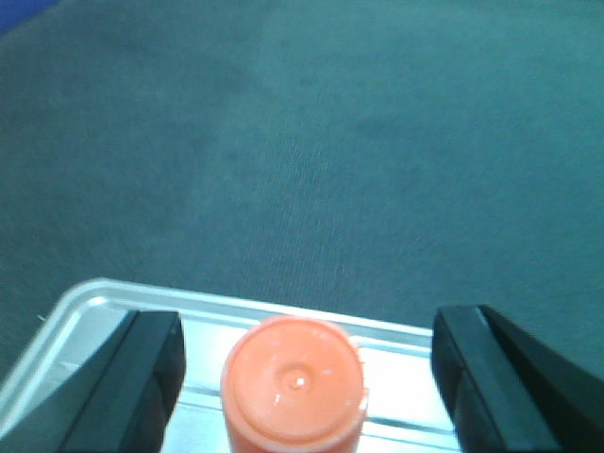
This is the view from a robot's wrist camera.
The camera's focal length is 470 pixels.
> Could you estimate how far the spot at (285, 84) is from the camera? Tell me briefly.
The depth is 443 mm.
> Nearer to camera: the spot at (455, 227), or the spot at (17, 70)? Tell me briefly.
That would be the spot at (455, 227).
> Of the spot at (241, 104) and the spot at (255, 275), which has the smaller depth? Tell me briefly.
The spot at (255, 275), by the look of it.
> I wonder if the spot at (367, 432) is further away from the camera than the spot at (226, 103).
No
